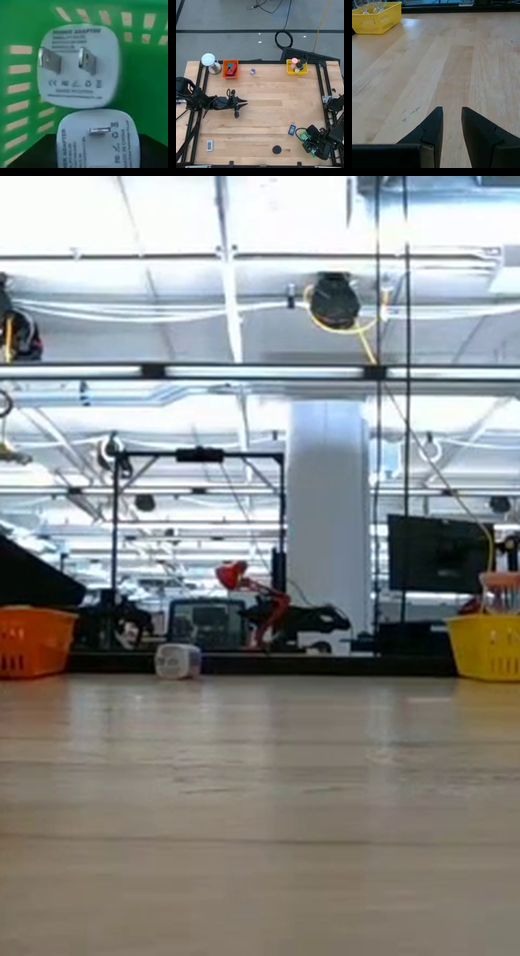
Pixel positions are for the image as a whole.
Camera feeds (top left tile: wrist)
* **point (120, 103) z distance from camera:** 130 millimeters
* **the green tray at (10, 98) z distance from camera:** 94 millimeters
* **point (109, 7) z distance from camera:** 79 millimeters
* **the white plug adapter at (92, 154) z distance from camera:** 92 millimeters
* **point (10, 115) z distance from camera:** 96 millimeters
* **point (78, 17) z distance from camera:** 90 millimeters
